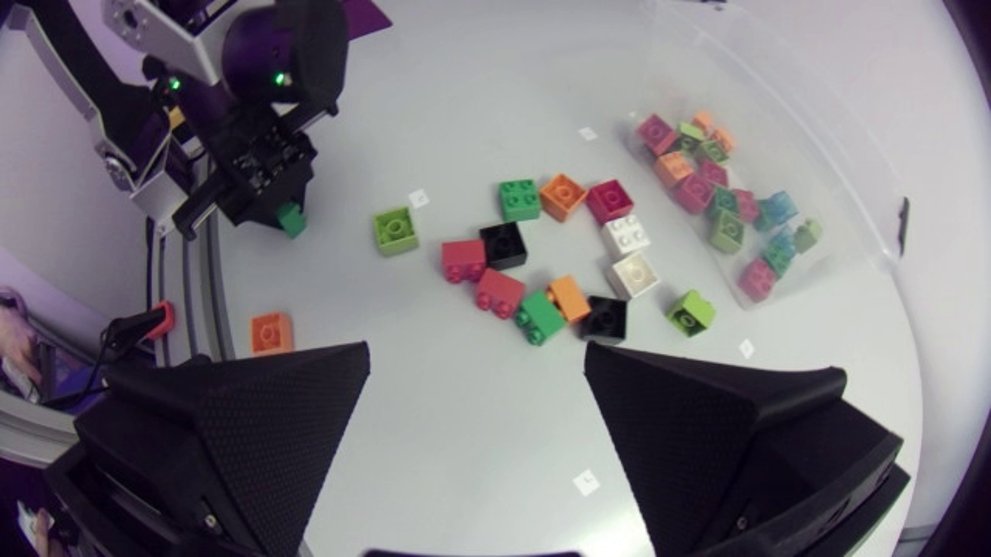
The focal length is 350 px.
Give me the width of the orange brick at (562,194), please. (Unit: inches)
1.4 in

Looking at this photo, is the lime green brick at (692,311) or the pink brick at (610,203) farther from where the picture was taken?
the pink brick

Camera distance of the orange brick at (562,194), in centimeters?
30.9 cm

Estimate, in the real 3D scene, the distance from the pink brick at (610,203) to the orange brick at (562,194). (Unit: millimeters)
44 mm

